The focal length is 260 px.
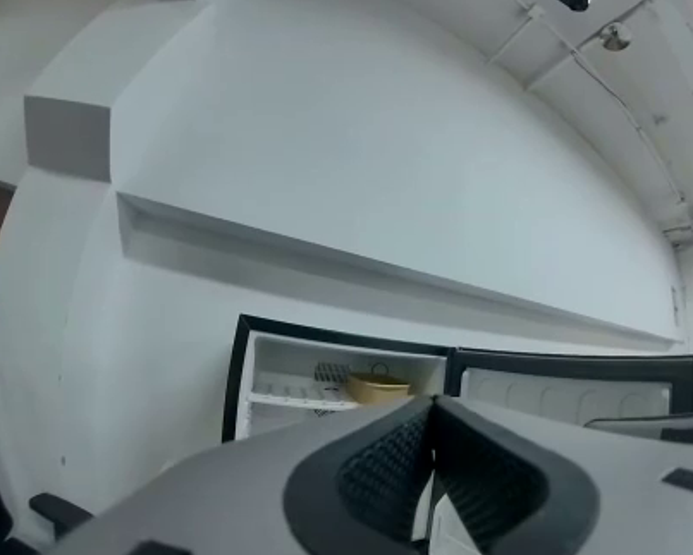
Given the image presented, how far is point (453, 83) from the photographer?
1.062m

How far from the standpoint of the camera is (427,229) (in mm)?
864

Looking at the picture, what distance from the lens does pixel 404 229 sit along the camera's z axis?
84.1 centimetres

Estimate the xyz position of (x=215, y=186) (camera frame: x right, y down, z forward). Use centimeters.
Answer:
(-37.7, -24.9, 71.8)

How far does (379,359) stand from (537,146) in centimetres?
153.4

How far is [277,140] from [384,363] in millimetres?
742

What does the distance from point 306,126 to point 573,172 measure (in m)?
1.739

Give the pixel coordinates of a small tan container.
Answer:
(377, 387)

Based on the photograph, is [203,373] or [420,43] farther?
[420,43]

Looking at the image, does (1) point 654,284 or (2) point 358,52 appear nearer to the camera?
(2) point 358,52

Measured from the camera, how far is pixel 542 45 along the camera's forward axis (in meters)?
0.944

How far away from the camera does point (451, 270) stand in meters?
0.857

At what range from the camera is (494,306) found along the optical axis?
1008 mm

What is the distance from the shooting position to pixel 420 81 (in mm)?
1003

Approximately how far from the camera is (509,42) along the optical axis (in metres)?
1.002

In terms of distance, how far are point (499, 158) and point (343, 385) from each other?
1212 millimetres

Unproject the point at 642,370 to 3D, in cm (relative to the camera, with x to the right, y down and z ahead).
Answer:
(35.4, 12.5, 17.7)

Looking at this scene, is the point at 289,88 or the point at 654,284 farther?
the point at 654,284
